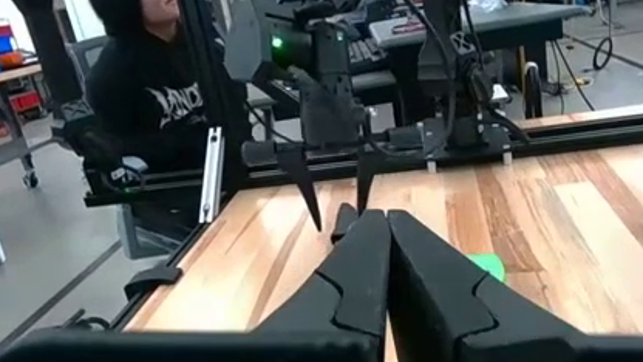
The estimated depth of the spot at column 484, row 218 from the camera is 57.2cm.
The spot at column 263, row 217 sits 70.2cm from the camera.
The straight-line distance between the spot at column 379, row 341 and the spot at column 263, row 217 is 64.6cm.
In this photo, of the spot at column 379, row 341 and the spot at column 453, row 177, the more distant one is the spot at column 453, row 177.
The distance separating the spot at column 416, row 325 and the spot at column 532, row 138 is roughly 72.1cm.
